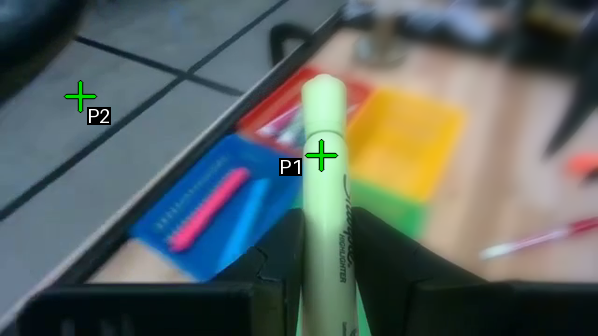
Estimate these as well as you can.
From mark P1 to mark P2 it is 98 inches.
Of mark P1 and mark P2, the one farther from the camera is mark P2.
